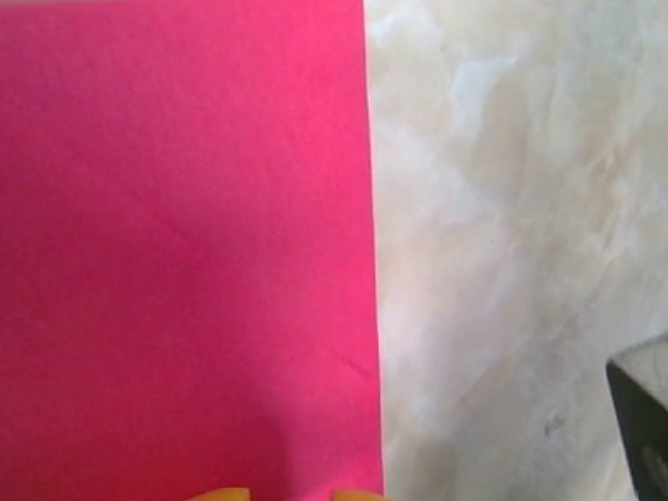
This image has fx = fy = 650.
Give the depth of the paper at (131,243) relative to the camera.
Options: 70 millimeters | 127 millimeters
70 millimeters
Verify: point (508,362) has smaller depth from the camera than point (665,192).
Options: Yes | No
Yes
How far away from the viewer does point (460,174) sit?
Options: 118 millimeters | 69 millimeters
118 millimeters
distance camera point (614,465)
Options: 99 millimeters | 152 millimeters | 234 millimeters
234 millimeters
